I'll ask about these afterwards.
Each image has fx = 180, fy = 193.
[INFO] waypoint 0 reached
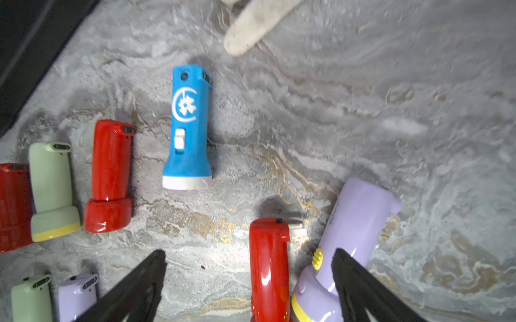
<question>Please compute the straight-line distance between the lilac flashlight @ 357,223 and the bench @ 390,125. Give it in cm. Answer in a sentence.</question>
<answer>The vector from the lilac flashlight @ 357,223 to the bench @ 390,125 has a length of 8.9 centimeters.</answer>
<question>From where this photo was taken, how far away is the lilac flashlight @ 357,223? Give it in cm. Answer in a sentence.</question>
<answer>The distance between the lens and the lilac flashlight @ 357,223 is 14.4 centimeters.</answer>
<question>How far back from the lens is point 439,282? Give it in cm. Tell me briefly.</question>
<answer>Along the camera's viewing axis, point 439,282 is 15.8 centimeters out.</answer>
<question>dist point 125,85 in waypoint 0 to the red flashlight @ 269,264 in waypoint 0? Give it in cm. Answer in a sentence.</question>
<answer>In the real scene, point 125,85 in waypoint 0 and the red flashlight @ 269,264 in waypoint 0 are separated by 26.5 centimeters, point to point.</answer>
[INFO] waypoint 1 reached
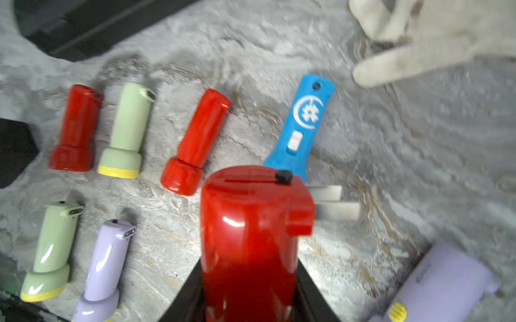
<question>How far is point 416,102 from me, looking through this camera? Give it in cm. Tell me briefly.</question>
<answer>From the lens, point 416,102 is about 19.4 centimeters away.</answer>
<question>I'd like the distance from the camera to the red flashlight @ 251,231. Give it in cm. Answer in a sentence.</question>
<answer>Measured from the camera, the red flashlight @ 251,231 is 5.9 centimeters away.</answer>
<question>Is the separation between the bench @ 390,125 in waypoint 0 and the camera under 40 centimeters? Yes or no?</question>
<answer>yes</answer>
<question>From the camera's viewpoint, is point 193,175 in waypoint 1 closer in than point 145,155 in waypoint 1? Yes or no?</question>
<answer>yes</answer>
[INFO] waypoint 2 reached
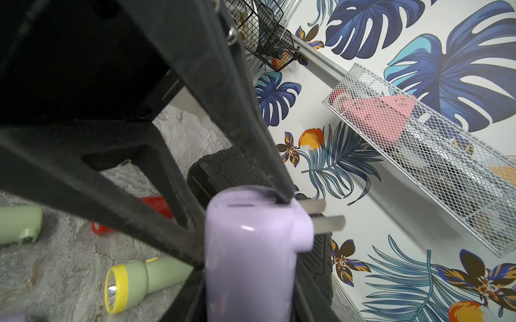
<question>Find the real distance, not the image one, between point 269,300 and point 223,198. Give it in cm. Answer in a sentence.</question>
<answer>The direct distance between point 269,300 and point 223,198 works out to 3.9 centimeters.</answer>
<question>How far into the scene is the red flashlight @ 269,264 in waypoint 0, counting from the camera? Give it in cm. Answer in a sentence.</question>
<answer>Relative to the camera, the red flashlight @ 269,264 in waypoint 0 sits at a depth of 16.3 centimeters.</answer>
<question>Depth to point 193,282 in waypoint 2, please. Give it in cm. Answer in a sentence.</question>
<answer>The estimated depth of point 193,282 in waypoint 2 from the camera is 7.3 centimeters.</answer>
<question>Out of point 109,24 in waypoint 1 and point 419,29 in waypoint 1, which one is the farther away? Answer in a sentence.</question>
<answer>Seen from the camera, of point 109,24 in waypoint 1 and point 419,29 in waypoint 1 the further one is point 109,24 in waypoint 1.</answer>
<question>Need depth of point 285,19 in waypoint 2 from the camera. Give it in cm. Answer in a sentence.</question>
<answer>The picture puts point 285,19 in waypoint 2 at a depth of 67.8 centimeters.</answer>
